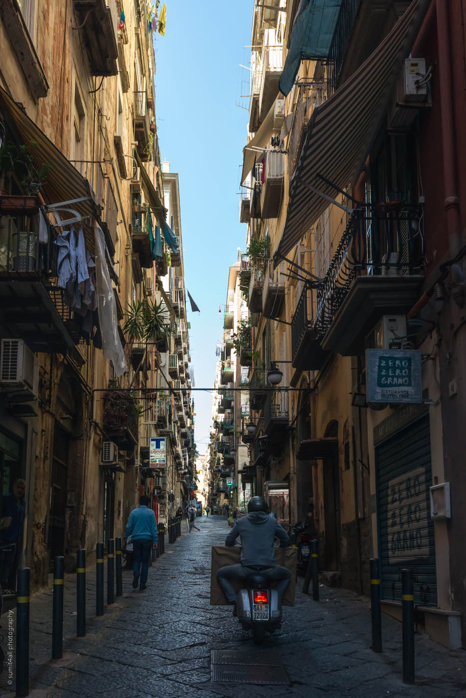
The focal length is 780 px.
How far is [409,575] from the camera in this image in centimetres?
625

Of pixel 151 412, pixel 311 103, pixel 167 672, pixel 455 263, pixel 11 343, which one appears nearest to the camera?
pixel 167 672

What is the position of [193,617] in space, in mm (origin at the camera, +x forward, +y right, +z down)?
(10188, -520, 3506)

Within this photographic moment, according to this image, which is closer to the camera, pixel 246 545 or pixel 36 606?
pixel 246 545

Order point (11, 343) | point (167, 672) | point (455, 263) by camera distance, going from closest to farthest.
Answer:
point (167, 672) → point (455, 263) → point (11, 343)

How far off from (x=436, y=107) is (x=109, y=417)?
1446 centimetres

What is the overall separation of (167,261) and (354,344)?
35366mm

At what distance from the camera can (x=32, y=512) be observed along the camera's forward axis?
12.5 m

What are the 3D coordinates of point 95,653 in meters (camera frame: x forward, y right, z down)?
(7.52, -1.32, 2.93)

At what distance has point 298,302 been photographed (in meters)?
18.6

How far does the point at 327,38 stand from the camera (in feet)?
44.4

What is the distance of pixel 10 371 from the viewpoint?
10.1 m

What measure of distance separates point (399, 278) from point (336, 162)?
8.16ft

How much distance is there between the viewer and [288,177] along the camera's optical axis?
2383 centimetres

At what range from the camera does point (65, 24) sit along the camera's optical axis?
14969 millimetres

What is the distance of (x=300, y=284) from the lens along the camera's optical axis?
2230cm

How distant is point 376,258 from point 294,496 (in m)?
14.2

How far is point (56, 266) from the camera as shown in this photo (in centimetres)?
1032

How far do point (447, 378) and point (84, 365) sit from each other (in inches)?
454

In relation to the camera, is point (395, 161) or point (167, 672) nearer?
point (167, 672)

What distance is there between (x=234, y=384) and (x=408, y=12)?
210 feet

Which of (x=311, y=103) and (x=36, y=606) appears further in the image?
(x=311, y=103)

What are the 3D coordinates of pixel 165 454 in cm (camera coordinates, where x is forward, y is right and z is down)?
(3125, -271, 422)
